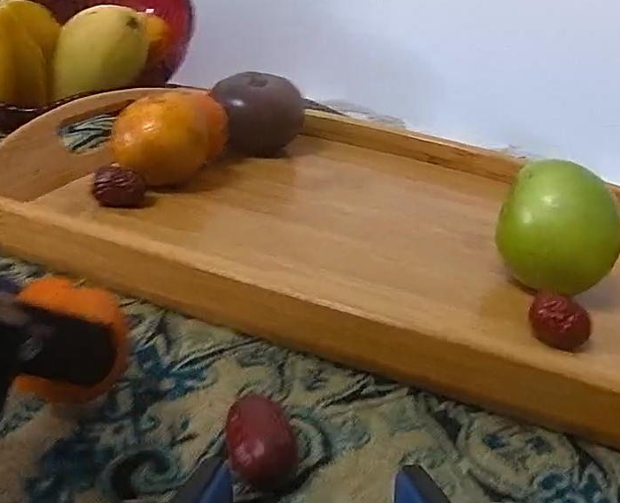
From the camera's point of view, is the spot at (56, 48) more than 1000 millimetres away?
No
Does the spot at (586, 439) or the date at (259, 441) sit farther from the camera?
Farther: the spot at (586, 439)
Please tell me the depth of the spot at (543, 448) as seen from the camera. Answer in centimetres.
20.0 centimetres.
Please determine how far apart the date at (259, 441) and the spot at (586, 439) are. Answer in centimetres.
11.5 centimetres
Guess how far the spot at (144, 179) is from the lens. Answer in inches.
Approximately 12.7 inches.
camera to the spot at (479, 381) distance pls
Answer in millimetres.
I'd say 210 millimetres.
